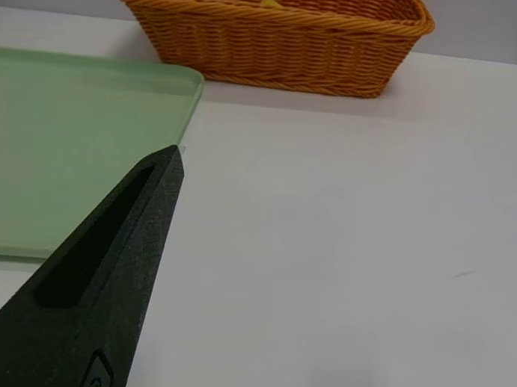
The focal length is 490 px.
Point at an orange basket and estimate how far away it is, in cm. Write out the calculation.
Pixel: (278, 26)
Edge pixels: (130, 8), (415, 42)
Size in pixels = sqrt((415 - 130)^2 + (42 - 8)^2) = 287 px
True size: about 25.2 cm
Distance from the camera = focal length * true size / size in pixels = 490 * 25.2 / 287 = 43.0 cm
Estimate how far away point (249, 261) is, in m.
0.29
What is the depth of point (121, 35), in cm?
55.1
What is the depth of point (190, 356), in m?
0.23
